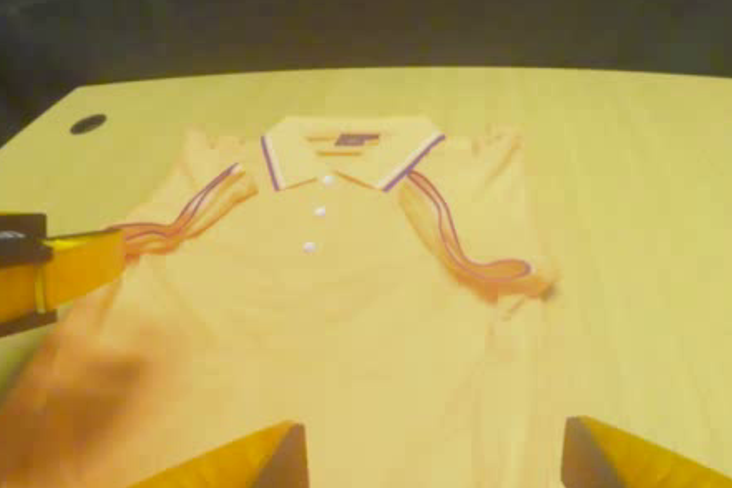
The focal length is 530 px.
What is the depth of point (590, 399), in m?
0.28
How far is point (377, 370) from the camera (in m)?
0.30
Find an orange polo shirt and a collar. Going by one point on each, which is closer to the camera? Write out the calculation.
Orange polo shirt: at (324, 299), depth ≈ 35.0 cm
Collar: at (390, 141), depth ≈ 51.2 cm
Comparison: 35.0 < 51.2
Answer: orange polo shirt
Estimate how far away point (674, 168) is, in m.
0.47
